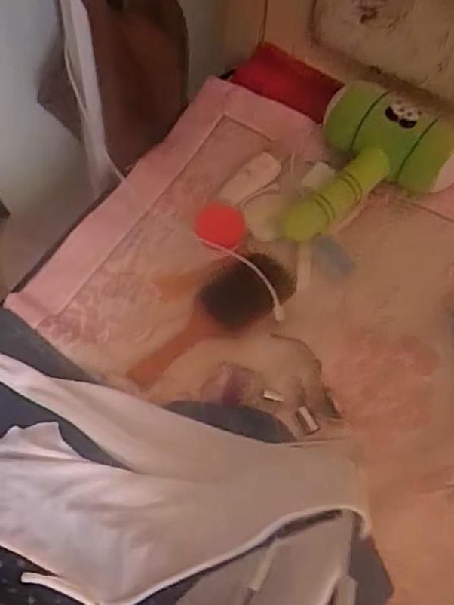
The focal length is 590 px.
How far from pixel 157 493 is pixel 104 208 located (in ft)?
1.32

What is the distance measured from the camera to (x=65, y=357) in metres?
0.67

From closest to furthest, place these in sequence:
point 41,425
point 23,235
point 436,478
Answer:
1. point 41,425
2. point 436,478
3. point 23,235

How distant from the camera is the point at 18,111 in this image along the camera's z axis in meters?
1.07

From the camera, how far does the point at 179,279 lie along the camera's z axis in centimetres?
76.0

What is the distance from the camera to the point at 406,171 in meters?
0.81

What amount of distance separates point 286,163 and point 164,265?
0.783 ft

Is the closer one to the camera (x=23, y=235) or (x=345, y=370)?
(x=345, y=370)

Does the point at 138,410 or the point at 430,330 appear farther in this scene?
the point at 430,330

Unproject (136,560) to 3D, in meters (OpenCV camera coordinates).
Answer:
(-0.079, 0.223, 0.483)

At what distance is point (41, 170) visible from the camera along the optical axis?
1161 millimetres

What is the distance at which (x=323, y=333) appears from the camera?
0.72 meters

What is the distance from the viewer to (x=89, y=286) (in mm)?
732

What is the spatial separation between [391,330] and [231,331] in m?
0.20

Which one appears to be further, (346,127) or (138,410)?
(346,127)

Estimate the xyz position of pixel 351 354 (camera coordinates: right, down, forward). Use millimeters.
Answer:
(150, 64, 713)

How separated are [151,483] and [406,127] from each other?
0.57 meters

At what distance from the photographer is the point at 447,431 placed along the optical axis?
0.67 meters

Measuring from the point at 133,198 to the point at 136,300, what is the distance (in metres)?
0.14

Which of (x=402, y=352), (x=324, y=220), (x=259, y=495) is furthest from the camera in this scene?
(x=324, y=220)

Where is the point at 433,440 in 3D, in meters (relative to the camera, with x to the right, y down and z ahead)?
(0.234, 0.158, 0.665)

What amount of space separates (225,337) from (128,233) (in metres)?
0.19

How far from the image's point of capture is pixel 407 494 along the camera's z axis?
63.3cm
